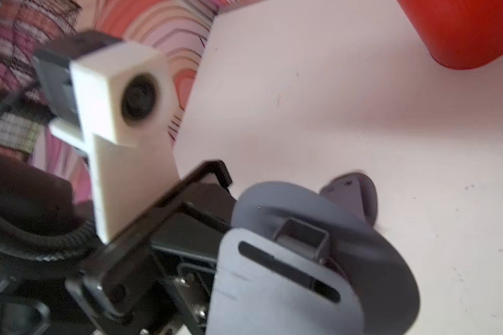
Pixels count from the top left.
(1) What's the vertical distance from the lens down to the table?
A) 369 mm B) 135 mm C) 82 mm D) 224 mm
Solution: A
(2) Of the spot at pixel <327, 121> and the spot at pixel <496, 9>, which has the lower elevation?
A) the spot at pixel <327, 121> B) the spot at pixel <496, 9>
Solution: A
